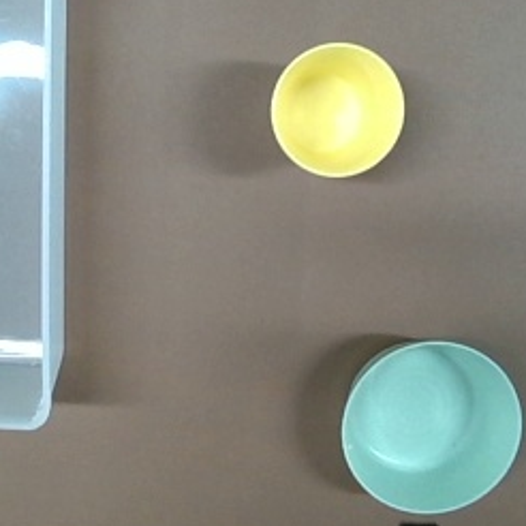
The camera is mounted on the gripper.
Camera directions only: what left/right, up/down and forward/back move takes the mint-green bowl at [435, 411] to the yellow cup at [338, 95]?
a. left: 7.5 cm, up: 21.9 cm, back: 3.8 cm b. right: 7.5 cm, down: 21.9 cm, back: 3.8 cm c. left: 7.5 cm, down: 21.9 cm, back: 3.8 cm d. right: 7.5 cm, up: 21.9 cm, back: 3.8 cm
a. left: 7.5 cm, up: 21.9 cm, back: 3.8 cm
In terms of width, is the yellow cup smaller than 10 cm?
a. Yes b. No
a. Yes
